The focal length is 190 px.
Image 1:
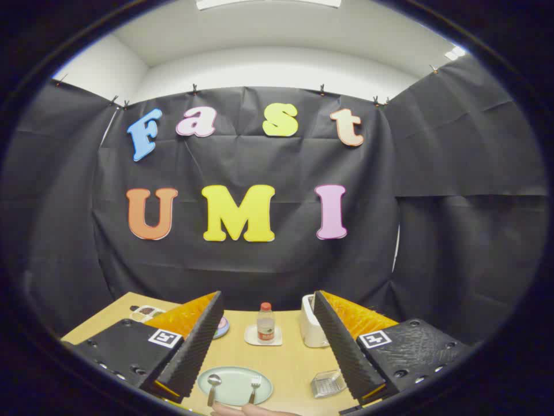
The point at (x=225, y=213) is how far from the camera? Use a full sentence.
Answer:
Relative to the camera, the point at (x=225, y=213) sits at a depth of 0.839 meters.
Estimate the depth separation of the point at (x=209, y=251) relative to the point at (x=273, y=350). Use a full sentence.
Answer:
How much farther the point at (x=209, y=251) is than the point at (x=273, y=350) from the camera: 0.371 meters.
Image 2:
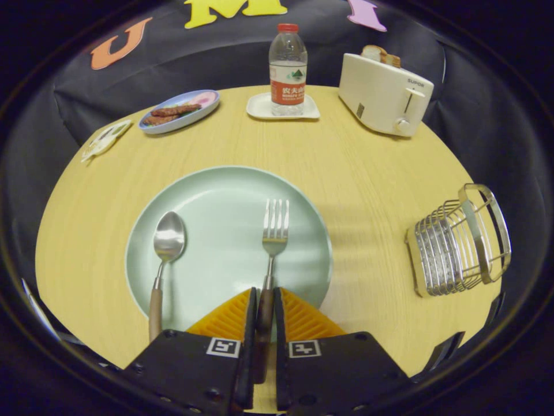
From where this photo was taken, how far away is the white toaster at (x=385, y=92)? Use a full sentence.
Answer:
The distance from the camera to the white toaster at (x=385, y=92) is 0.200 meters.
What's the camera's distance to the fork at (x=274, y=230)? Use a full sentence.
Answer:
The photo places the fork at (x=274, y=230) at a depth of 0.180 meters.
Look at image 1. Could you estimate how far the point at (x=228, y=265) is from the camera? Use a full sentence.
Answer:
Measured from the camera, the point at (x=228, y=265) is 0.816 meters away.
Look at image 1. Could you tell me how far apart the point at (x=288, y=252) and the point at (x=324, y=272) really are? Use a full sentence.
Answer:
Between the point at (x=288, y=252) and the point at (x=324, y=272), the distance is 0.235 meters.
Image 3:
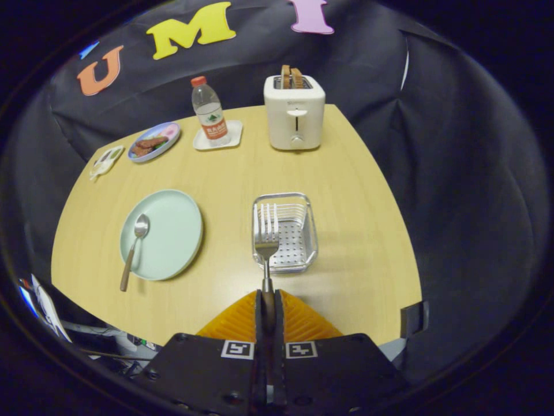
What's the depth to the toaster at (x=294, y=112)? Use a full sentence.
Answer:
The range from the camera to the toaster at (x=294, y=112) is 0.312 meters.
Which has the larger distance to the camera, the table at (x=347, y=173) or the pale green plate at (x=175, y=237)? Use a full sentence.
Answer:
Comparing the pale green plate at (x=175, y=237) and the table at (x=347, y=173), the more distant object is the table.
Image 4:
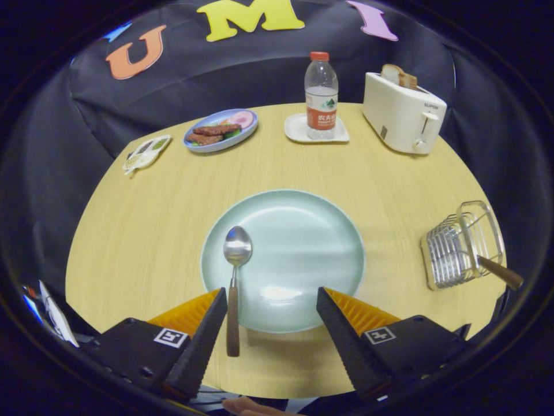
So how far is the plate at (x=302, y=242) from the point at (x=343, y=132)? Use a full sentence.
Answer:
Measured in 3D, the distance from the plate at (x=302, y=242) to the point at (x=343, y=132) is 0.305 meters.
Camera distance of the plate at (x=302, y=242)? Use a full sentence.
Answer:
Relative to the camera, the plate at (x=302, y=242) sits at a depth of 0.238 meters.
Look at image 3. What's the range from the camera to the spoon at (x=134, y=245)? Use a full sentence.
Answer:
The photo places the spoon at (x=134, y=245) at a depth of 0.283 meters.
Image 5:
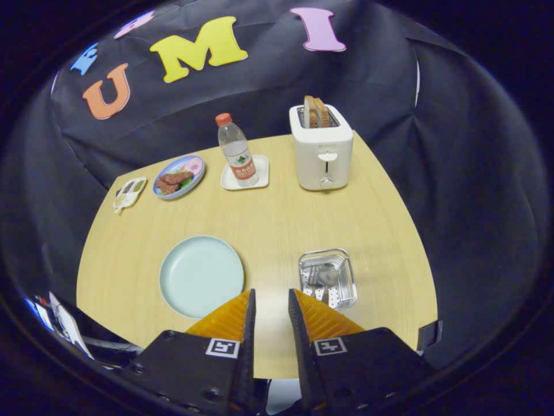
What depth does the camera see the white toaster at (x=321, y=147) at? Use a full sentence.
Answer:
From where the picture was taken, the white toaster at (x=321, y=147) is about 0.327 meters away.
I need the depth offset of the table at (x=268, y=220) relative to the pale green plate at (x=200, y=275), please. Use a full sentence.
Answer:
The camera's distance to the table at (x=268, y=220) is greater than its distance to the pale green plate at (x=200, y=275) by 0.075 meters.
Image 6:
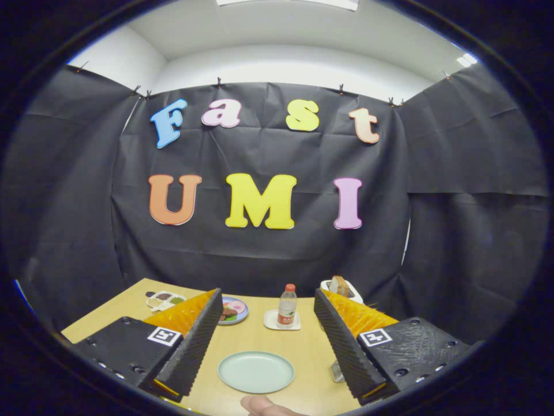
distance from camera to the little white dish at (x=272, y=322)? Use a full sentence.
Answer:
The camera sees the little white dish at (x=272, y=322) at a depth of 0.567 meters.
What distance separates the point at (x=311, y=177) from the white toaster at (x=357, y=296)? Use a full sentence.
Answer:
A string stretched from the point at (x=311, y=177) to the white toaster at (x=357, y=296) would measure 0.666 meters.
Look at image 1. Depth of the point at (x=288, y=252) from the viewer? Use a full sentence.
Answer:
The camera is separated from the point at (x=288, y=252) by 0.851 meters.
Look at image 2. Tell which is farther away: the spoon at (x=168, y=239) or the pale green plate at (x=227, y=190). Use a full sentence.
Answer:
Of the spoon at (x=168, y=239) and the pale green plate at (x=227, y=190), the camera is farther from the pale green plate.
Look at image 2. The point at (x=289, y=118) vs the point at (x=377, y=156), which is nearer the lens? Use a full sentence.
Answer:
Between the point at (x=377, y=156) and the point at (x=289, y=118), the nearer to the camera turns out to be the point at (x=377, y=156).
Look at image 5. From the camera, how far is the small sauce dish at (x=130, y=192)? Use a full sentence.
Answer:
The depth at the small sauce dish at (x=130, y=192) is 0.547 meters.
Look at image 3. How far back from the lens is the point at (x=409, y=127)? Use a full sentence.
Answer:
The distance between the lens and the point at (x=409, y=127) is 0.557 meters.
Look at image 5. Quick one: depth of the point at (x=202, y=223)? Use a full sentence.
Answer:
Judging by eye, the point at (x=202, y=223) is 0.440 meters from the camera.
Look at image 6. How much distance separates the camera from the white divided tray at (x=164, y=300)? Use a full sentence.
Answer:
Relative to the camera, the white divided tray at (x=164, y=300) sits at a depth of 0.583 meters.
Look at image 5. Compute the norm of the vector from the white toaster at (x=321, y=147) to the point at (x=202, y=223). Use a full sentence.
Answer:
The 3D distance between the white toaster at (x=321, y=147) and the point at (x=202, y=223) comes to 0.341 meters.
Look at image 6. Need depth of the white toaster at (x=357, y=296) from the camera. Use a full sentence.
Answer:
The white toaster at (x=357, y=296) is at a depth of 0.519 meters.
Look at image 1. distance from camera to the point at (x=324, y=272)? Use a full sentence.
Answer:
Judging by eye, the point at (x=324, y=272) is 0.863 meters from the camera.
